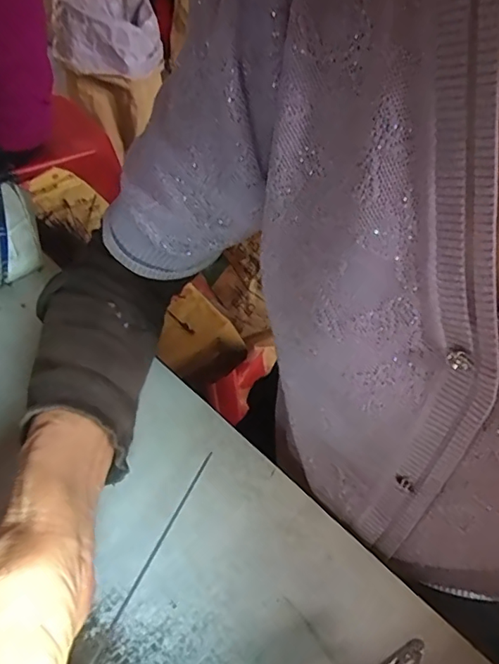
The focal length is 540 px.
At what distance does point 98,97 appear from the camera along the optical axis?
4.748 feet

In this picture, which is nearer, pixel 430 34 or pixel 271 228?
pixel 430 34

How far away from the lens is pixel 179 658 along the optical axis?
10.22 inches

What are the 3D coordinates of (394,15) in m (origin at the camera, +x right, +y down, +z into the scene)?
(0.051, -0.111, 0.184)

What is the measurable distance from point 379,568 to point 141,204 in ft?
0.776

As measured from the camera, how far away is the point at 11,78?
922 millimetres

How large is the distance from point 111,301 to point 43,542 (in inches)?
5.87

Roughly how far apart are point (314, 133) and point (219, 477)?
0.662 ft

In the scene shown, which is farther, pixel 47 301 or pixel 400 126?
pixel 47 301

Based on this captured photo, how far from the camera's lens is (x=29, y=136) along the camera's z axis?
105.5 centimetres

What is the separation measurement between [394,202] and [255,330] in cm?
72.4

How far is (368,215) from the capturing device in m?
0.213

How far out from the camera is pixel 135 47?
1.414m

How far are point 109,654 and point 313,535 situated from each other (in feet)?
0.386

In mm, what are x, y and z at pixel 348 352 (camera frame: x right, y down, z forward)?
(44, 9, 243)

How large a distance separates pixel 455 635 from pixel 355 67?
0.265 meters

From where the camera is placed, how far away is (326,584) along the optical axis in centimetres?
28.6

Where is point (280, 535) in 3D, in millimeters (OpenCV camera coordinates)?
(17, 113, 303)

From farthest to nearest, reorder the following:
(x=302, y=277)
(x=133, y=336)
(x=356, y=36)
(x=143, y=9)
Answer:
(x=143, y=9) > (x=133, y=336) > (x=302, y=277) > (x=356, y=36)

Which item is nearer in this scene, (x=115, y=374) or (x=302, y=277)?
(x=302, y=277)

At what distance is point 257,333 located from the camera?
3.064 ft

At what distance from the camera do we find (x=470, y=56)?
17.1 cm

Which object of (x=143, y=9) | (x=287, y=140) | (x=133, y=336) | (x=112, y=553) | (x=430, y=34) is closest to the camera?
(x=430, y=34)
